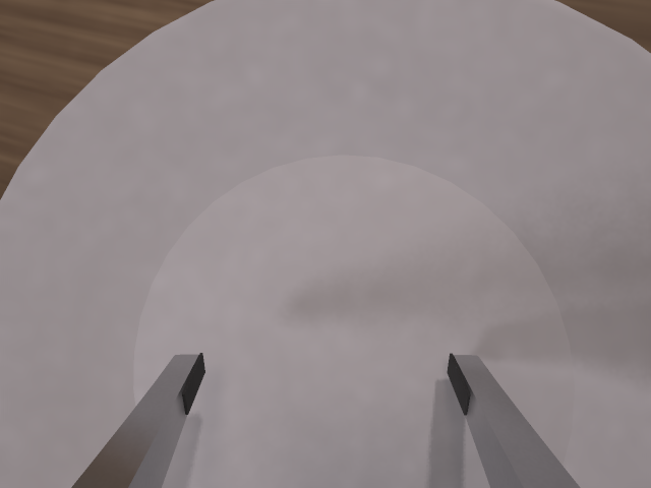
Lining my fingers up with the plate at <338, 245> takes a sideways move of 4 mm to the right.
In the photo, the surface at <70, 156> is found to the left of the gripper.
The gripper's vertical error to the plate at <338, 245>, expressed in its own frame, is 25 mm up.
